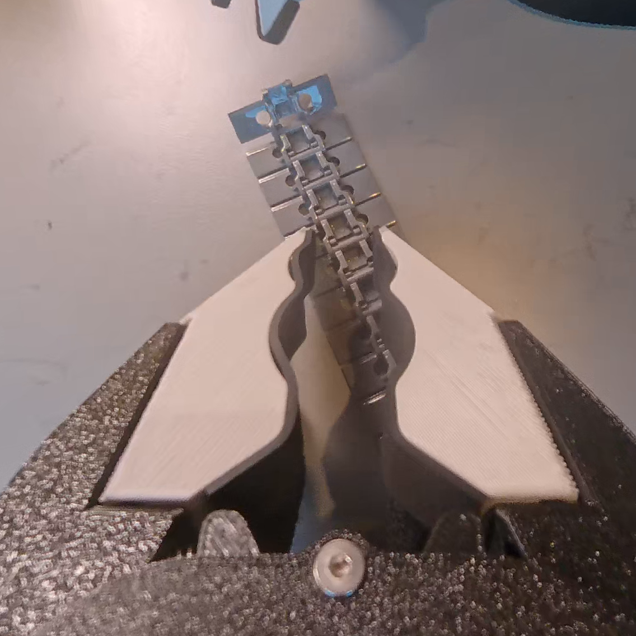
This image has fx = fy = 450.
the spot at (403, 305) distance from viewpoint	0.100 metres
line length the spot at (210, 332) to the spot at (511, 79)	0.149 metres
proximity winner the spot at (511, 79) vs the spot at (466, 347)	The spot at (466, 347)
closer: the spot at (210, 332) or the spot at (477, 108)	The spot at (210, 332)
dist the spot at (635, 339) to the spot at (403, 305)	0.094 metres
measured depth of the spot at (162, 448)	0.074 metres
the spot at (635, 339) camera depth	0.141 metres
